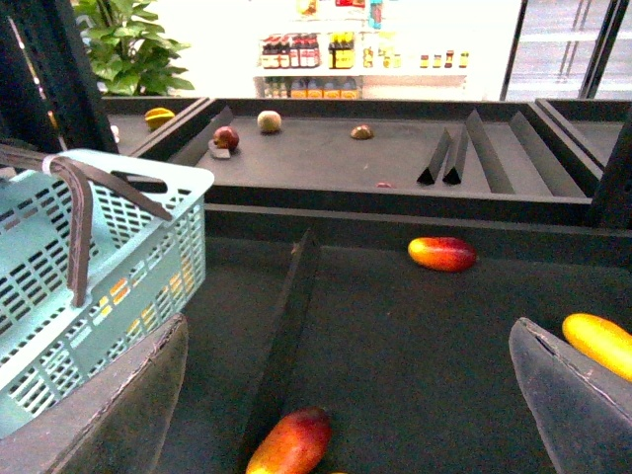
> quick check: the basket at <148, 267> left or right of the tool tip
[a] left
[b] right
a
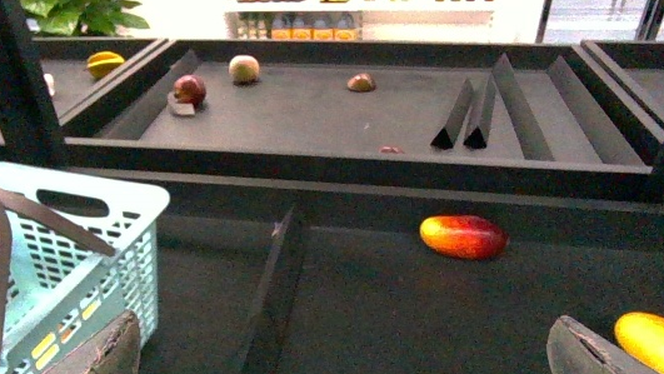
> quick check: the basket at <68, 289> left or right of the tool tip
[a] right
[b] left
b
